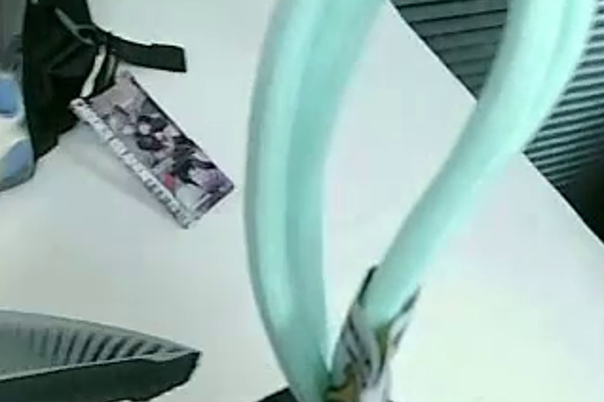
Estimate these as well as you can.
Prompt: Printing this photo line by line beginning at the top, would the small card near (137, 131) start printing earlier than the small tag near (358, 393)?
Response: yes

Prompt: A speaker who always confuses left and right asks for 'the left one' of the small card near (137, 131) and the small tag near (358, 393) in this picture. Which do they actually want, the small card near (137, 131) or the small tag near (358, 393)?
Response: the small tag

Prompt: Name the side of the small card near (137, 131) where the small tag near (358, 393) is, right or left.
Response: right

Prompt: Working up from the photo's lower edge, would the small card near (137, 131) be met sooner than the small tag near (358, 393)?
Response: no

